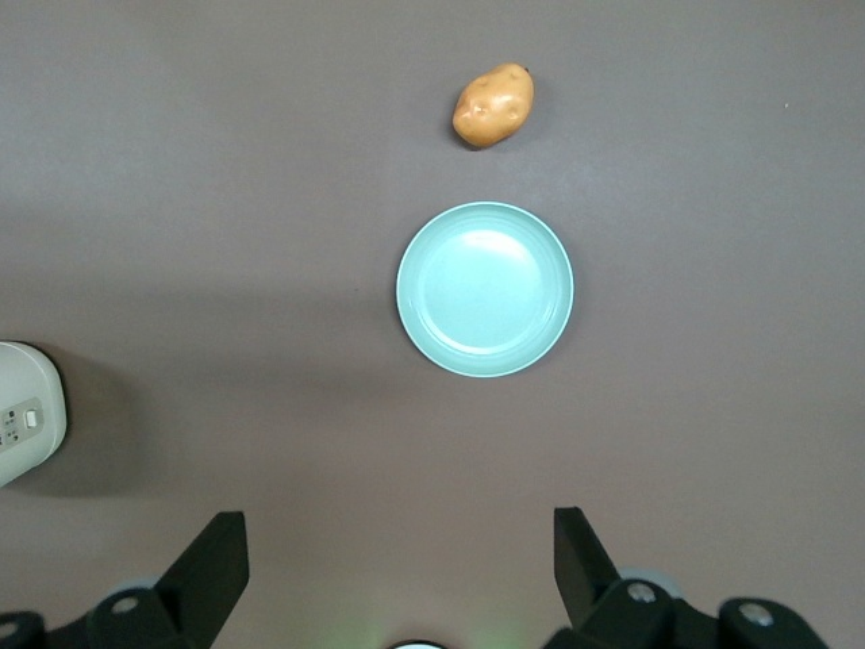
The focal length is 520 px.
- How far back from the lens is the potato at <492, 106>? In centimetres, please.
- Somewhere near 51.8 cm.
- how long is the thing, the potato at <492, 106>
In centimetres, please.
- Around 9.0 cm, longest side.
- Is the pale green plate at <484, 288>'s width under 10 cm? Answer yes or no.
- No
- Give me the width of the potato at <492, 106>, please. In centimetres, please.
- Looks like 6.4 cm.
